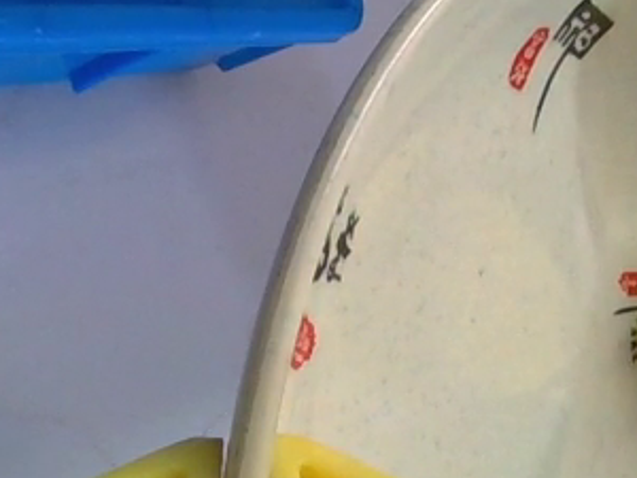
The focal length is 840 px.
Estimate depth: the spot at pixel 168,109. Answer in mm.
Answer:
403 millimeters
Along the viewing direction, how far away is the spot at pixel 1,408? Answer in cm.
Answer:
31 centimeters
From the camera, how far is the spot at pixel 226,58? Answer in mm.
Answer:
403 millimeters
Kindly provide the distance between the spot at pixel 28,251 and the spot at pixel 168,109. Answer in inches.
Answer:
4 inches
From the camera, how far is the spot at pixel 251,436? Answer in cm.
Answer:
8 centimeters
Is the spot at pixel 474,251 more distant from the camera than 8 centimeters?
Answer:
yes
